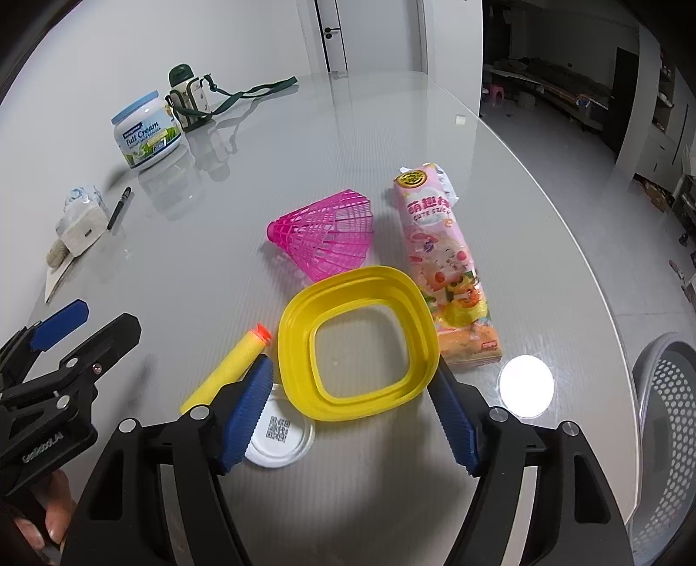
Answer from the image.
The z-distance from the camera to the point at [353, 466] is 10.6 centimetres.
The scene depth at the point at [366, 156] is 25.7 centimetres.
Of the point at [573, 300] and the point at [409, 435], the more distant from the viewpoint is the point at [573, 300].
Straight-line distance, the point at [573, 300] to the point at [353, 466]: 17.2 centimetres.
Looking at the point at [450, 409] and the point at [319, 431], the camera sits closer to the point at [450, 409].
Seen from the camera, the point at [504, 270] lies at a depth of 15.6 centimetres.
The distance of the point at [366, 156] from the point at [409, 435] is about 25.9 centimetres.
